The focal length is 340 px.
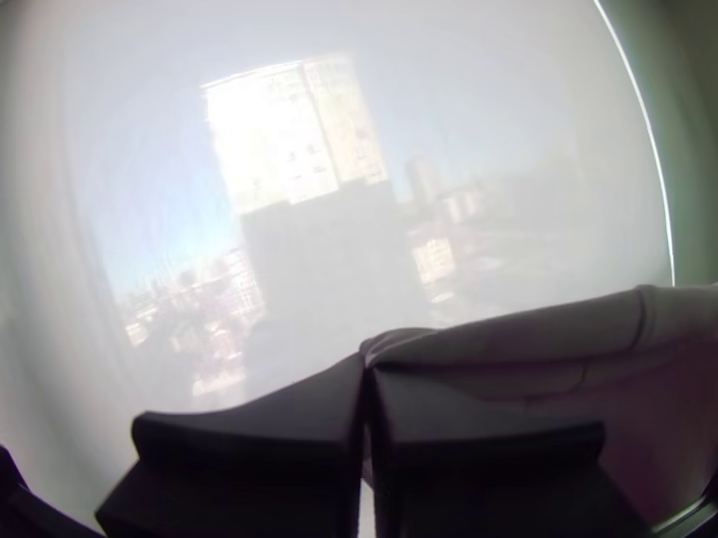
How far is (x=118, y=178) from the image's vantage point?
33.9cm

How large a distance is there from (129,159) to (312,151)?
0.774 feet

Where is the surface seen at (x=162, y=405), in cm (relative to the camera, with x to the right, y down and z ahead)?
(-25.1, 17.2, 36.0)

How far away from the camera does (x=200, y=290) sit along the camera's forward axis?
0.37 m

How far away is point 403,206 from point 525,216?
210mm

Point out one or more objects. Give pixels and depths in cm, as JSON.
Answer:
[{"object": "pale blind", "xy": [548, 79], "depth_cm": 51.1}]

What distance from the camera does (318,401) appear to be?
0.203 ft

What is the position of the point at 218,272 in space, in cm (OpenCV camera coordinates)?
(-16.4, 0.4, 37.9)

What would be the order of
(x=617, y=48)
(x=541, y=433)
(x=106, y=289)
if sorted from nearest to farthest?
(x=541, y=433) → (x=106, y=289) → (x=617, y=48)

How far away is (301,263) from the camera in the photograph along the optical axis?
1.326 feet

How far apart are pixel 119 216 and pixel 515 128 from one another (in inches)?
23.12

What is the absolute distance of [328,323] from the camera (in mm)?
414

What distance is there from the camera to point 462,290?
46.3 centimetres

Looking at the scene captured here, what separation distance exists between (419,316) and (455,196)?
17.2 cm

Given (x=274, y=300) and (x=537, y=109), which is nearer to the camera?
(x=274, y=300)

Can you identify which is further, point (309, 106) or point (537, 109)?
point (537, 109)

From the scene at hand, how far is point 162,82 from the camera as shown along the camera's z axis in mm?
345

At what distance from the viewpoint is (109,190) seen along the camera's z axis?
336mm
